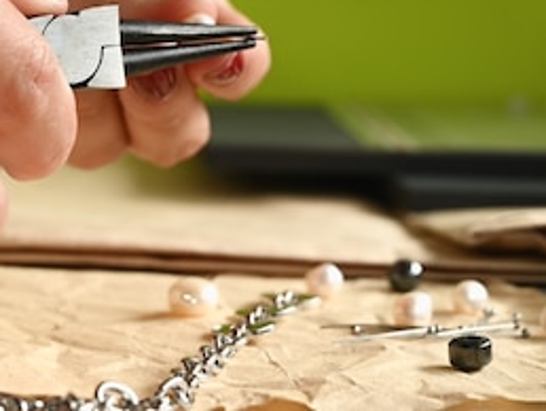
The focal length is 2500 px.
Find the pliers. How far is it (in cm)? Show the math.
Pixel: (132, 45)
Edge pixels: (51, 45), (263, 37)
Span in pixels = √((263 - 51)² + (45 - 37)²) = 212 px
Physical span ≈ 4.6 cm
Depth = focal length · physical span / span in pixels = 2500 · 4.6 / 212 = 54.2 cm
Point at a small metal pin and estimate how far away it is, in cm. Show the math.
Pixel: (428, 331)
Edge pixels: (324, 327), (528, 329)
Span in pixels = √((528 - 324)² + (329 - 327)²) = 204 px
Physical span ≈ 4.9 cm
Depth = focal length · physical span / span in pixels = 2500 · 4.9 / 204 = 60.0 cm
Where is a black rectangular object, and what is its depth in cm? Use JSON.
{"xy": [534, 170], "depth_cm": 77.7}
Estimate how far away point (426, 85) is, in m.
0.99
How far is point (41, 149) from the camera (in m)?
0.52
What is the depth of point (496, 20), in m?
0.99
